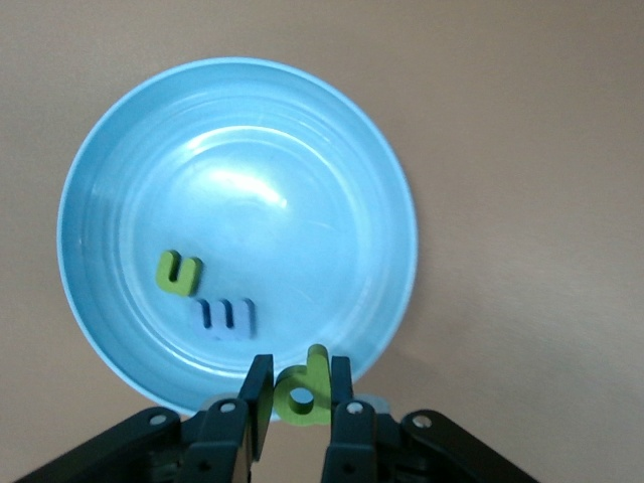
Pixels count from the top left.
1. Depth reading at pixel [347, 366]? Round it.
6 in
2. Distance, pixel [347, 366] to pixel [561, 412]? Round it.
7 in
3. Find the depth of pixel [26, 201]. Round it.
10 in
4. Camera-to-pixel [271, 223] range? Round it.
9 in
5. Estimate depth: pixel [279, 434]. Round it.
10 in
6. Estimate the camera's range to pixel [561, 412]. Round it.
9 in
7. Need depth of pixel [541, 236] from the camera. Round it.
9 in
